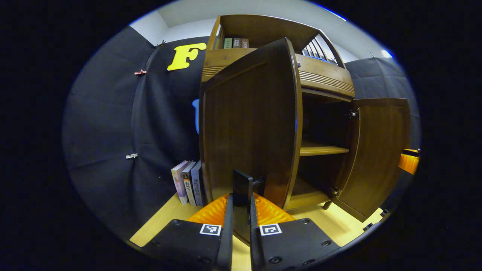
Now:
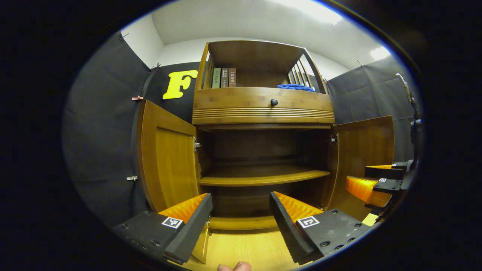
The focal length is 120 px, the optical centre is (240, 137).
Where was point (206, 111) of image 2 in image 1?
[219, 68]
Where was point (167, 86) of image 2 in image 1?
[173, 58]
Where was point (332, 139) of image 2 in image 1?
[353, 113]
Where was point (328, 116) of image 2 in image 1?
[349, 90]
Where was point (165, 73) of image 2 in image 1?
[171, 47]
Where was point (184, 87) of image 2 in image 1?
[191, 58]
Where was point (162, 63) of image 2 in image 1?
[167, 40]
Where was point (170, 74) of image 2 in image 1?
[176, 48]
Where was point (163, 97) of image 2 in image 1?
[168, 68]
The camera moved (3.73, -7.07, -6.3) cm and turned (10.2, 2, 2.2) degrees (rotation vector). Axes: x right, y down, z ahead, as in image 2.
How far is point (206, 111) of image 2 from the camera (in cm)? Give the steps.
Match in image 1: (219, 68)
Lens distortion: too large to triangulate
Depth ≈ 40.1 cm
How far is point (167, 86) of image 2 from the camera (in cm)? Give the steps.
Match in image 1: (173, 58)
Lens distortion: too large to triangulate
Depth ≈ 81.9 cm
